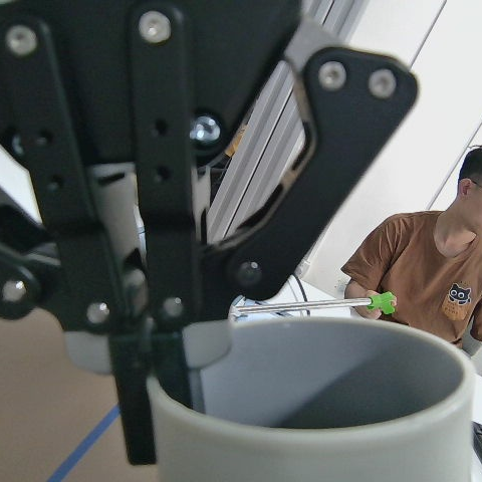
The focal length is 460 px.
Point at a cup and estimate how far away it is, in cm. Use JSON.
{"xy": [315, 399], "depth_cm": 15.6}
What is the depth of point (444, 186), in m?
2.325
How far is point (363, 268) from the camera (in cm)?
156.4
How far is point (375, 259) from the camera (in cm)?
155.4
